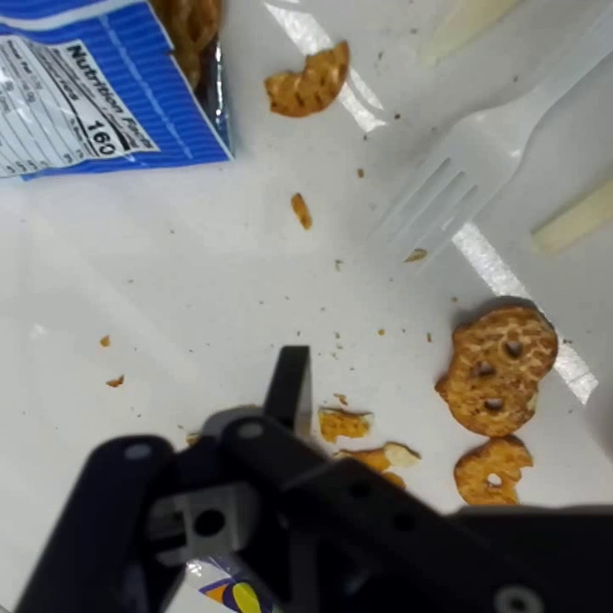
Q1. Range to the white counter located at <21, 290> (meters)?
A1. Depth: 0.263 meters.

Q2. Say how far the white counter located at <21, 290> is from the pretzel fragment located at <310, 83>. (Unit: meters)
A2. Somewhere around 0.152 meters.

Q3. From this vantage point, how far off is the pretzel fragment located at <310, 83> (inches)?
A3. The camera is 8.3 inches from the pretzel fragment located at <310, 83>.

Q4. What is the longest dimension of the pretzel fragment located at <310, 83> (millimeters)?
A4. My estimate is 29 millimeters.

